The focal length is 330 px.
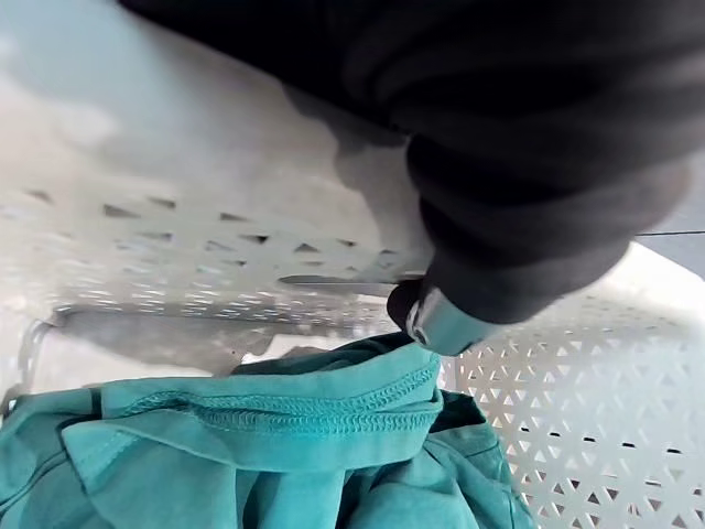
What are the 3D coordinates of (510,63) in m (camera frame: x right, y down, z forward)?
(0.017, -0.025, 0.039)

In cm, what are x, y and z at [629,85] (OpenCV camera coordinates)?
(3.1, -2.2, 3.8)

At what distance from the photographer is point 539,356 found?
222 mm

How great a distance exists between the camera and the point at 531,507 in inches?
8.06

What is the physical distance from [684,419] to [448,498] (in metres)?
0.119

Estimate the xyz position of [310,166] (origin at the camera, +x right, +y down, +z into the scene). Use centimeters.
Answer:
(-0.9, -1.9, 5.8)

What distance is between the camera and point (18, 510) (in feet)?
0.319

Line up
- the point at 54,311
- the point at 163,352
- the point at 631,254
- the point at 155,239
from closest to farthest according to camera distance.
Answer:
the point at 155,239, the point at 631,254, the point at 54,311, the point at 163,352

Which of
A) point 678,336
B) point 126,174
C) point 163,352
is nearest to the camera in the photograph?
point 126,174

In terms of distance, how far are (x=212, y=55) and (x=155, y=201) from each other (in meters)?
0.031

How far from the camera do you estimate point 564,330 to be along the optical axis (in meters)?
0.212

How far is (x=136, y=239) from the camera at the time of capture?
0.082 metres

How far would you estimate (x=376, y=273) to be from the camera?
102 millimetres

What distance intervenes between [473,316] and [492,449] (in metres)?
0.142

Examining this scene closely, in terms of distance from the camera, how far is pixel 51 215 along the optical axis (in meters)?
0.070

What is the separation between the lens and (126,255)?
0.095 m

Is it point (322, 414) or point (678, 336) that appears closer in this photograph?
point (322, 414)

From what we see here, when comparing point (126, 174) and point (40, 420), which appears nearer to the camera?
point (126, 174)

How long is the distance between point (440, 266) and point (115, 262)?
0.100m

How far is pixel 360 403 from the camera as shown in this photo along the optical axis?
11.3 cm

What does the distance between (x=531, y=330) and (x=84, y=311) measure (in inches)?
11.16

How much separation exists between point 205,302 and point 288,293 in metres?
0.054
